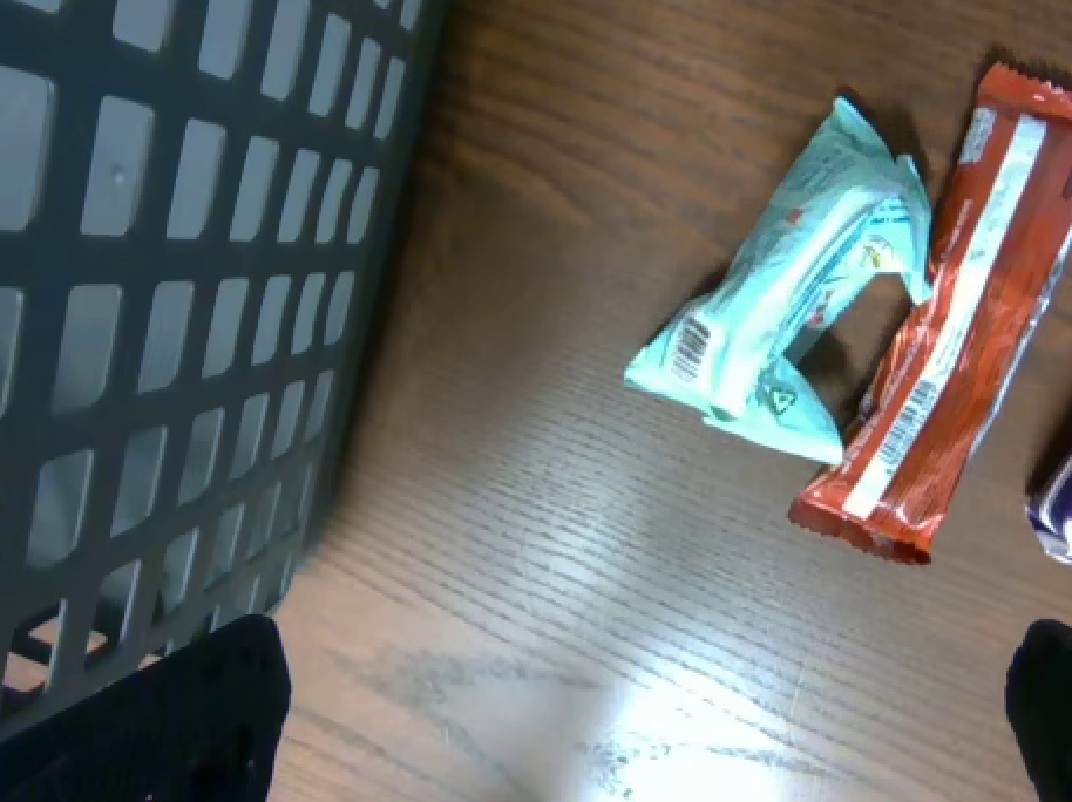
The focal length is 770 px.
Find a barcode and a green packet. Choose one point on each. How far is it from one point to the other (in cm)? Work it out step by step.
Barcode: pixel (695, 334), depth ~ 25.9 cm
Green packet: pixel (840, 228), depth ~ 23.9 cm
Gap in the image plane ~ 5.4 cm
Depth gap = 25.9 - 23.9 = 2.0 cm
Distance = sqrt(gap in the image plane**2 + depth gap**2) = sqrt(5.4**2 + 2.0**2) = 5.8 cm
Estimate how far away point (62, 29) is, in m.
0.120
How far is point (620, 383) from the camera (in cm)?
30.5
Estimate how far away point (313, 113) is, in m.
0.203
